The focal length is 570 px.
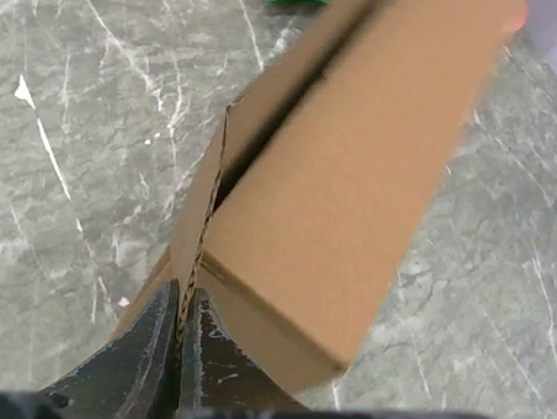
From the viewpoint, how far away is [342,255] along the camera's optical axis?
0.183m

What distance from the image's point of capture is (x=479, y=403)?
1.403 ft

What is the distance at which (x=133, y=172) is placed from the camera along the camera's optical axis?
383mm

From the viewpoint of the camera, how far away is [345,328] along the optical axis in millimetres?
174

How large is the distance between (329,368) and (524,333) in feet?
1.195

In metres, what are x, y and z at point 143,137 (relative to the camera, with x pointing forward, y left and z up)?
(0.401, 0.097, 0.051)

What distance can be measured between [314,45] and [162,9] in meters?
0.296

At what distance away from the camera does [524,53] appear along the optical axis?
2.295 ft

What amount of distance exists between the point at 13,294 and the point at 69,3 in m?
0.238

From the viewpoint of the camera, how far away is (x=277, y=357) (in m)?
0.176

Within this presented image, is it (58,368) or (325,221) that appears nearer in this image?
(325,221)

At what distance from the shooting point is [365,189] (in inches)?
7.71

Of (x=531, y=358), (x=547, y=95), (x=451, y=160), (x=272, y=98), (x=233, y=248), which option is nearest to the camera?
(x=233, y=248)

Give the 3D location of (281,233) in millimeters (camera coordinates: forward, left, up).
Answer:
(177, -1, -7)

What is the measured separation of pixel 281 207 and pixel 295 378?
5.4cm

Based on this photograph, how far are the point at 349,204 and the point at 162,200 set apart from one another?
21.8 cm

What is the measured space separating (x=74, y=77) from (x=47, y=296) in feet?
0.544

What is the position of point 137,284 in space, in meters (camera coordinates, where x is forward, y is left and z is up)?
(0.347, 0.088, -0.047)

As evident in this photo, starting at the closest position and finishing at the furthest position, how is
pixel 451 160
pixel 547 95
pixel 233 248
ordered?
pixel 233 248 < pixel 451 160 < pixel 547 95

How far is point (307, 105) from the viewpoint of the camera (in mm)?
202

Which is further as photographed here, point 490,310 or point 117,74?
point 490,310

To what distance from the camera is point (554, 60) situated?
0.750 metres

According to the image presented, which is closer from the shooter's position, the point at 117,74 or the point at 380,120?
the point at 380,120
